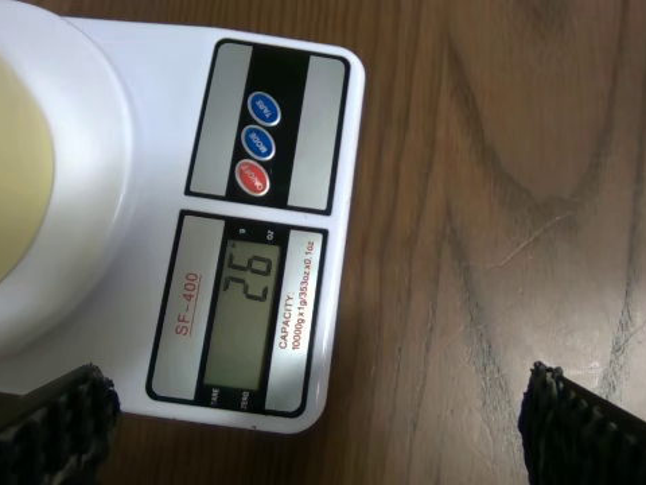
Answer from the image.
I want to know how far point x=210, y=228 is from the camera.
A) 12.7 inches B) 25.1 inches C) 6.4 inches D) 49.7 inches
C
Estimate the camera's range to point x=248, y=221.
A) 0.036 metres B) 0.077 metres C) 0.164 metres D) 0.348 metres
C
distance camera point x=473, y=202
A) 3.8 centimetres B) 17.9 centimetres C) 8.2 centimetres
B
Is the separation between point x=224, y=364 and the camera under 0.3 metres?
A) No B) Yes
B
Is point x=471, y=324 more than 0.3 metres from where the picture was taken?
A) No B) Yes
A
